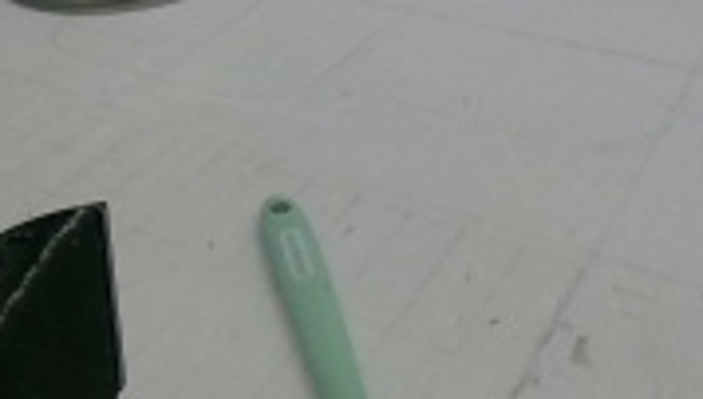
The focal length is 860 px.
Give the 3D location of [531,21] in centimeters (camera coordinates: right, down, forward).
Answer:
(8.0, -7.9, 38.3)

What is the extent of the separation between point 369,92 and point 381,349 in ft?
0.452

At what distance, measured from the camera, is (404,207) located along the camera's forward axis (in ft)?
0.936

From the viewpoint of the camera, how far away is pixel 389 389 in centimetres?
22.4

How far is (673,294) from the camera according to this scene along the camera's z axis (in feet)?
0.808

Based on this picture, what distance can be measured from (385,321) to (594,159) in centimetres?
10.5

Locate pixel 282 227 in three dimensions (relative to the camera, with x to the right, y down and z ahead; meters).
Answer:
(-0.022, 0.009, 0.274)

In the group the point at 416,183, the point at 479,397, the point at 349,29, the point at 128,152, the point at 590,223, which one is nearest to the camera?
the point at 479,397

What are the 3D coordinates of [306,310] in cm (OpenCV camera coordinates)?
(-1.3, 3.2, 24.6)

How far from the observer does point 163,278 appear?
0.264 meters

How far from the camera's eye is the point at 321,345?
9.25 inches

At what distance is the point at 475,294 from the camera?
25.1 centimetres

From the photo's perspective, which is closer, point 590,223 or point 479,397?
point 479,397

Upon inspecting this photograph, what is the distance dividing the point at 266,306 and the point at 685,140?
0.530 feet

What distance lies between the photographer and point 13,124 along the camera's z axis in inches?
13.41

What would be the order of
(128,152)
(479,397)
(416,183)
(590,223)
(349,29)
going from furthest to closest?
(349,29) > (128,152) > (416,183) > (590,223) > (479,397)

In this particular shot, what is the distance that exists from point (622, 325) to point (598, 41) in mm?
167

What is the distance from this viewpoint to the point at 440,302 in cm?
24.9

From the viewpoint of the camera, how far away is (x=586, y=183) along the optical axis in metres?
0.290

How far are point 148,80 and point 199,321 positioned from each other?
5.86 inches

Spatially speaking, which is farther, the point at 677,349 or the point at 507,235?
the point at 507,235

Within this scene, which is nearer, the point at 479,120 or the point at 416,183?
the point at 416,183

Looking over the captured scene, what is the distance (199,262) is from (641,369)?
0.438 feet
